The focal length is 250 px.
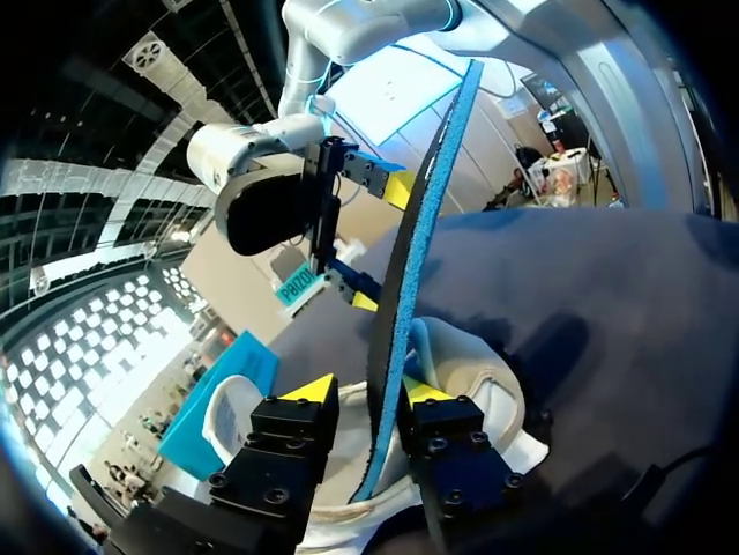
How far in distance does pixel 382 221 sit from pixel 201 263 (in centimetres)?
196.0

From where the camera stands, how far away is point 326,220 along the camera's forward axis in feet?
0.68

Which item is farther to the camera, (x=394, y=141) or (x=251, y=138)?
(x=394, y=141)

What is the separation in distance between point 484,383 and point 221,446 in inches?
4.94

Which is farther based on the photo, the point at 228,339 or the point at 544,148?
the point at 228,339

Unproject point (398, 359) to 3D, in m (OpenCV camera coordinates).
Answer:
(0.009, 0.022, 0.070)

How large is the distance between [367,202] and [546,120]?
1925mm

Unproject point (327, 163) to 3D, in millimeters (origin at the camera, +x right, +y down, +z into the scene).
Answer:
(-30, -88, 163)

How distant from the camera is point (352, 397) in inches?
6.00

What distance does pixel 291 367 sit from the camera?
1.871 ft

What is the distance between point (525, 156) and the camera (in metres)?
1.75

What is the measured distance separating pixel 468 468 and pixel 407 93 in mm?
1979

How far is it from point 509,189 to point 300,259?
7.269 ft

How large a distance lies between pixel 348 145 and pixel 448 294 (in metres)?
0.25

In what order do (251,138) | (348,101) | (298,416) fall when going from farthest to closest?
(348,101), (251,138), (298,416)

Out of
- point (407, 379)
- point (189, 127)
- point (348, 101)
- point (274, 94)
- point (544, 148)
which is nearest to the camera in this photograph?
point (407, 379)

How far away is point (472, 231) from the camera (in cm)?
43.2

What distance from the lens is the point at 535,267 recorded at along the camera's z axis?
0.24m

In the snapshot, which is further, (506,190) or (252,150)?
(506,190)

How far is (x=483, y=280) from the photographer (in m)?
0.30

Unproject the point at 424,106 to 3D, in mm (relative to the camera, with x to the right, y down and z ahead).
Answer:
(412, -1285, 1409)

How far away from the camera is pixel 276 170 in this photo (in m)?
0.18

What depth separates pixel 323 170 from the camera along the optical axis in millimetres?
168
